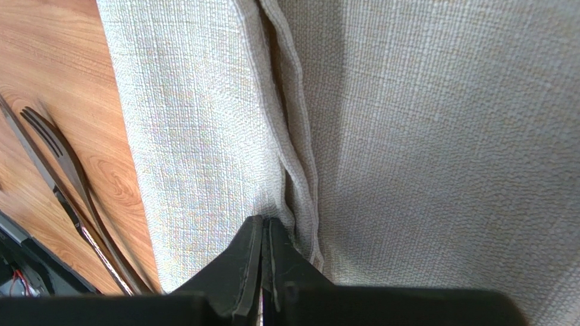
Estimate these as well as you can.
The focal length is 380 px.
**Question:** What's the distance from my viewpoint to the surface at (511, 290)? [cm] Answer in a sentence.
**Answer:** The camera is separated from the surface at (511, 290) by 10.2 centimeters.

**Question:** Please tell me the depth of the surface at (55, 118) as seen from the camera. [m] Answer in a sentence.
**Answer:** Looking through the camera, the surface at (55, 118) is about 0.221 meters away.

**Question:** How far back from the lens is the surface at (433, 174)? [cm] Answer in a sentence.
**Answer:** Relative to the camera, the surface at (433, 174) sits at a depth of 10.3 centimeters.

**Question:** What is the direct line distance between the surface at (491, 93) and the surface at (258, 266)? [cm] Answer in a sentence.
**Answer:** In the real scene, the surface at (491, 93) and the surface at (258, 266) are separated by 6.7 centimeters, point to point.

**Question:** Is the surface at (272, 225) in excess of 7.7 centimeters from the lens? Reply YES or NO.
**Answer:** YES.

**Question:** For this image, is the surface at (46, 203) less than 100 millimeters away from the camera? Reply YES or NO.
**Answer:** NO.

